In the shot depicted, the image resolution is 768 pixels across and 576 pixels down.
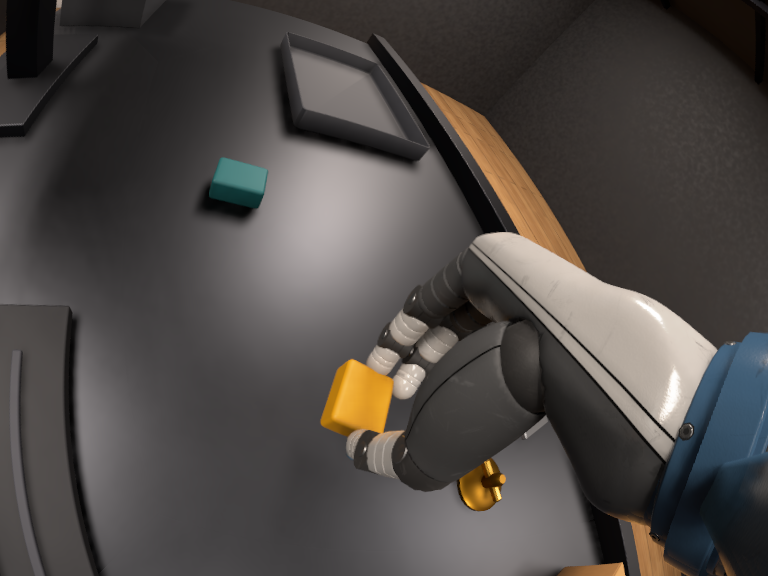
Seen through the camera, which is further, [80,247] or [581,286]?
[80,247]

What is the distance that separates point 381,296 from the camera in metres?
0.39

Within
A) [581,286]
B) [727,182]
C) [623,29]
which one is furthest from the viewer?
[623,29]

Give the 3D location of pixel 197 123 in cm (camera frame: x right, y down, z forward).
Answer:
(-25.2, -22.2, 36.6)

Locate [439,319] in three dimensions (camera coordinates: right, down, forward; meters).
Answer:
(0.036, 0.021, 0.215)

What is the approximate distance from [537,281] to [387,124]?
2.066ft

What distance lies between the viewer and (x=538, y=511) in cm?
33.6

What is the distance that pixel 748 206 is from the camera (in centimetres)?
194.9

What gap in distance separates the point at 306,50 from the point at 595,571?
43.79 inches

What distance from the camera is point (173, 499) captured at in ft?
0.57

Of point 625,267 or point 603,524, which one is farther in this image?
point 625,267

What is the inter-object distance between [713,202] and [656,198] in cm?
74.5

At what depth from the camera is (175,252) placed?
0.27 meters

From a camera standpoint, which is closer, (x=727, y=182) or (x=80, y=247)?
(x=80, y=247)

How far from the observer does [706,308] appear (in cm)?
243.9

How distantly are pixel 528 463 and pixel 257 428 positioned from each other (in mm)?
341

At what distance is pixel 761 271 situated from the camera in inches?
73.42

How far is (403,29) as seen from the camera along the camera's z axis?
3328 millimetres

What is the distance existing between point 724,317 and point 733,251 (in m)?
0.72

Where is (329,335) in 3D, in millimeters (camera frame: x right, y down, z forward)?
(-53, 46, 322)

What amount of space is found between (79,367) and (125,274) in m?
0.09

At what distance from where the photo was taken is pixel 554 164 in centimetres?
404.9

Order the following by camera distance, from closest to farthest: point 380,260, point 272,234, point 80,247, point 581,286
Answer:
1. point 581,286
2. point 80,247
3. point 272,234
4. point 380,260
